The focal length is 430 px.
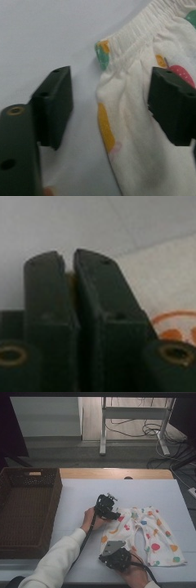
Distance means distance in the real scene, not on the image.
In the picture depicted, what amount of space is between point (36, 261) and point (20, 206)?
0.068 feet

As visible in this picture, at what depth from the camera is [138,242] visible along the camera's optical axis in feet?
0.416

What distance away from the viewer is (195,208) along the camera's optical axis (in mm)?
134

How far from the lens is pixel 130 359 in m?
0.080

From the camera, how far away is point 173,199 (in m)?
0.134

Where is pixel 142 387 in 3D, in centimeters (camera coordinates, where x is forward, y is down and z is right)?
(7.5, 1.5, 0.7)

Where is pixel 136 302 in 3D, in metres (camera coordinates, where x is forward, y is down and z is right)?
(0.085, 0.002, 0.007)

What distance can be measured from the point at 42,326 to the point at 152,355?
2.0 cm

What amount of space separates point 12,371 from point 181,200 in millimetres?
87

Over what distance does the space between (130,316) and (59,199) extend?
0.193 feet

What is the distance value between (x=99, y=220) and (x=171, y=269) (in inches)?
0.98

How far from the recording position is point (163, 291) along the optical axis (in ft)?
0.405

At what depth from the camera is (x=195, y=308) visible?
0.124 metres

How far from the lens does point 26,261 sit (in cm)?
11.6

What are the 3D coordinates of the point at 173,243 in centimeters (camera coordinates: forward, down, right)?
(12.9, -1.5, 2.1)

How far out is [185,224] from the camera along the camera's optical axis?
132 mm

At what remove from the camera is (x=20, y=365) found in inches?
2.75
